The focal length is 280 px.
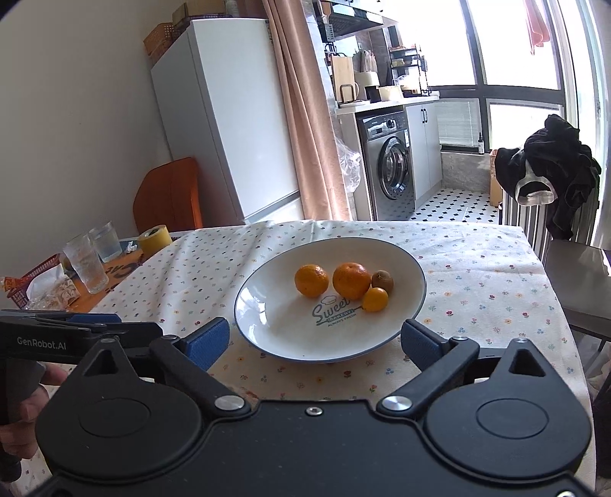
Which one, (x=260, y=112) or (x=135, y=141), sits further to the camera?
(x=135, y=141)

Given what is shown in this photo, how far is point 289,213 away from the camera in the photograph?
1.295 meters

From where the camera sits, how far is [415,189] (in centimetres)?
216.3

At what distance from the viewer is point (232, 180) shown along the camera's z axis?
1.060m

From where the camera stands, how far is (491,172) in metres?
1.927

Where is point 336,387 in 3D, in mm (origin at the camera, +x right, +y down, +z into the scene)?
(20, 119, 231)

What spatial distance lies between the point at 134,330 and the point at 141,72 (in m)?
1.548

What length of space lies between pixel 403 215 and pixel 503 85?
1570 millimetres

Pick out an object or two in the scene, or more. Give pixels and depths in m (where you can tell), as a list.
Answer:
- snack basket (38,285)
- yellow tape roll (154,235): 0.584 m
- brown kiwi (383,280): 0.312 m
- small kumquat (375,298): 0.292 m
- white plate (267,328): 0.301 m

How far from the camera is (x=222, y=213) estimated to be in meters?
1.186

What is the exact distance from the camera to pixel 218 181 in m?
1.113

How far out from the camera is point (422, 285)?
0.890 ft

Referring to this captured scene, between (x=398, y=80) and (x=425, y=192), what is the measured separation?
3.836 ft

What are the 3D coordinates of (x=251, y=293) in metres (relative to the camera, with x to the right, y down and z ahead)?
(-0.074, 0.049, 0.333)

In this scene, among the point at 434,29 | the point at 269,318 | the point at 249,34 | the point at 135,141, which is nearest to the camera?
the point at 269,318

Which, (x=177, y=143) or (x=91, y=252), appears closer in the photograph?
(x=91, y=252)

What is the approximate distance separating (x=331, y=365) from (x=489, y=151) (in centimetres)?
272.4

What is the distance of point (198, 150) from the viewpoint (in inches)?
43.76
